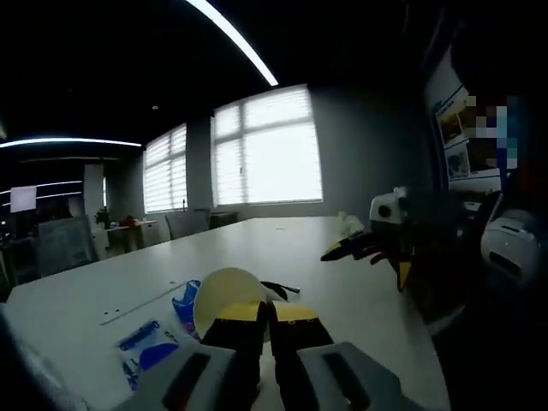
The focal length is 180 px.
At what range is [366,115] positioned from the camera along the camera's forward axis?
74.49 inches

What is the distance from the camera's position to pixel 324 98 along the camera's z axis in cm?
208.7

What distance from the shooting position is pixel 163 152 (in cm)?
356.8

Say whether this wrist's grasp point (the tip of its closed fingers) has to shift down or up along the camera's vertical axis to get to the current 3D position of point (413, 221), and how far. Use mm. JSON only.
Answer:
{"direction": "up", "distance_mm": 43}

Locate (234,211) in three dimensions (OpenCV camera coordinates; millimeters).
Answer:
(-582, -82, 2801)

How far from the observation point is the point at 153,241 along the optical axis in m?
3.008

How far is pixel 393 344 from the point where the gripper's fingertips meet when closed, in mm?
236

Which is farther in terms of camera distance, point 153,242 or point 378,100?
point 153,242

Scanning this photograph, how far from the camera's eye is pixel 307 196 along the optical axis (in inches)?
94.75

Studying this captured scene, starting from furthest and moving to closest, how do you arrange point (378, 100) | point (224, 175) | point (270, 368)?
1. point (224, 175)
2. point (378, 100)
3. point (270, 368)

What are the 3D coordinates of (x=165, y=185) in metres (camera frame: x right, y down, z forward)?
(-2.402, -0.723, 3.583)

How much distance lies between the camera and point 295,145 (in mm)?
2387

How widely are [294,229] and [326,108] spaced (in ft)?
6.270

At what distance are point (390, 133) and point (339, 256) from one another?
2339 mm

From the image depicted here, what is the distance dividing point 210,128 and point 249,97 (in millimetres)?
913

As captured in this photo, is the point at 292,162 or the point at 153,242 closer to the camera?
the point at 292,162

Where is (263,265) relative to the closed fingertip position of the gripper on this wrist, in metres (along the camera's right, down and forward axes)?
(-0.025, 0.109, 0.469)

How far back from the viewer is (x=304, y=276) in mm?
480

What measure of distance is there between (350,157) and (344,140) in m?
0.233

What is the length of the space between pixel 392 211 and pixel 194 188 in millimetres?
3358

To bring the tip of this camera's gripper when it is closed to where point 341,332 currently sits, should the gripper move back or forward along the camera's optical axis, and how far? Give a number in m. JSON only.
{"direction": "forward", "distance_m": 0.111}

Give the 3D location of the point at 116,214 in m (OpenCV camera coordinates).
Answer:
(-5.386, -0.094, 4.576)

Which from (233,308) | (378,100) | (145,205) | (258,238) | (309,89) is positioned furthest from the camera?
(145,205)

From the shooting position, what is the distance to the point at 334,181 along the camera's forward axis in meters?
2.188

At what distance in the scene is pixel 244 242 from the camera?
93.3 cm

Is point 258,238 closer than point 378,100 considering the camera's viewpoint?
Yes

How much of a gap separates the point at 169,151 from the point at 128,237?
207.6 cm
